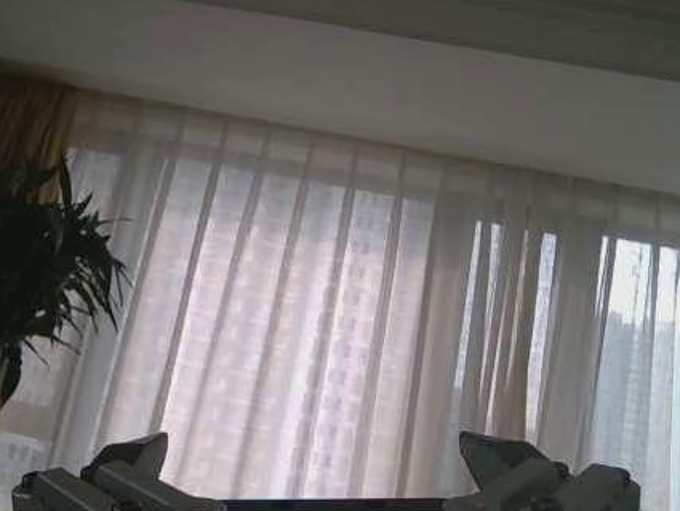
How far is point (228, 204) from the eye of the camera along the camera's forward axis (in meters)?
2.573

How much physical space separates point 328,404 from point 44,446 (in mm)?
1095

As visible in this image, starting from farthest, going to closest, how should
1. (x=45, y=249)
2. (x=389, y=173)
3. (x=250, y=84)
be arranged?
1. (x=389, y=173)
2. (x=250, y=84)
3. (x=45, y=249)

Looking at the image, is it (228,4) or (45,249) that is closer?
(45,249)

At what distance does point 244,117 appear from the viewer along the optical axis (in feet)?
8.834

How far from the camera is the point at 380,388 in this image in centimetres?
239.8

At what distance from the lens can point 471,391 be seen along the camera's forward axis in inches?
95.37

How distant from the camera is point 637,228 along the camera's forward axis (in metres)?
2.703

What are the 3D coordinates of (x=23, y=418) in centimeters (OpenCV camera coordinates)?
(-121.4, 62.4, 227.7)

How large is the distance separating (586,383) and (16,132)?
2450mm

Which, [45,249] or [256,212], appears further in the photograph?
[256,212]

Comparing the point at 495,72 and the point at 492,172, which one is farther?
the point at 492,172

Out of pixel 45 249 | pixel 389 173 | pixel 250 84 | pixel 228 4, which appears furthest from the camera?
pixel 389 173

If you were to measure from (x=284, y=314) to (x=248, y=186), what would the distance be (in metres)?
0.559

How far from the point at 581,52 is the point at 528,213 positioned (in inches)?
36.65

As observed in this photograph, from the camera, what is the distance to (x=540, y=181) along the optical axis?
272.6 cm

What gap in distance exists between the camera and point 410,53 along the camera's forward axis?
1902 millimetres

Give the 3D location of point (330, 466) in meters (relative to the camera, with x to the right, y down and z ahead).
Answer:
(-0.036, 0.785, 2.296)

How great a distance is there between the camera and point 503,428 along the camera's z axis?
7.740 feet

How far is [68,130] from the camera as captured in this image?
2.512m

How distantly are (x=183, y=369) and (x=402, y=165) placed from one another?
1218 millimetres

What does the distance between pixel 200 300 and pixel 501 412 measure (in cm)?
123.1

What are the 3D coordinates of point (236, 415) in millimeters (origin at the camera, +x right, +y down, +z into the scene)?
(-393, 605, 2324)
